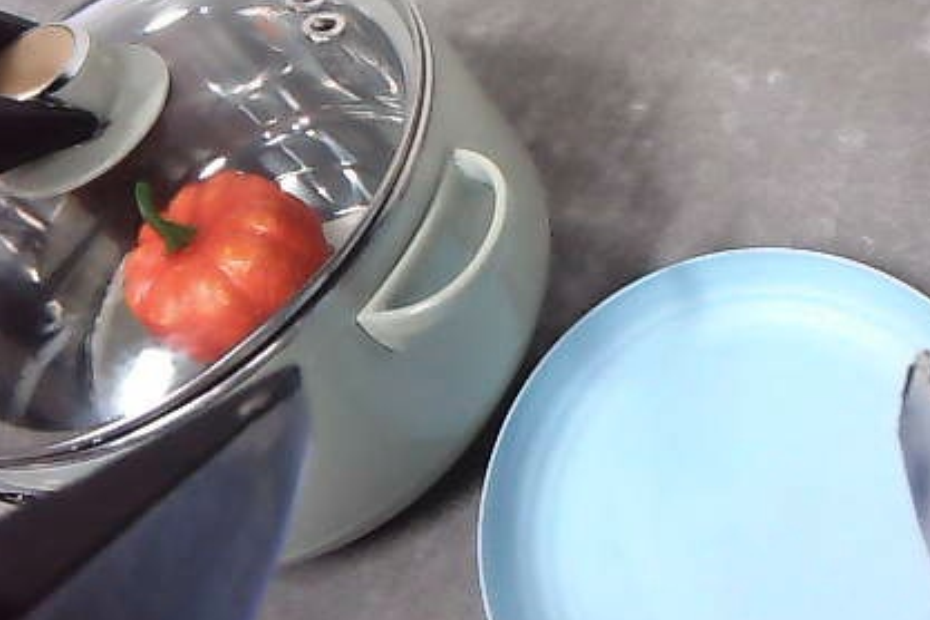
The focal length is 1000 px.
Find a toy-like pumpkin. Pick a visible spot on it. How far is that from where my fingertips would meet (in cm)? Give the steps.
Where the fingertips would meet: at (605, 391), depth ~ 13.4 cm
Toy-like pumpkin: at (221, 264), depth ~ 38.4 cm
Forward = object depth - fingertip depth = 38.4 - 13.4 = 25.0 cm
Right of the fingertips ~ -14.7 cm
Down from the fingertips ~ -0.1 cm
Distance = sqrt(forward**2 + right**2 + down**2) = sqrt(25.0**2 + (-14.7)**2 + (-0.1)**2) = 29.0 cm
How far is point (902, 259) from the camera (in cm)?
41.3
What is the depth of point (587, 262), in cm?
46.6
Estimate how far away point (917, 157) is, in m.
0.438
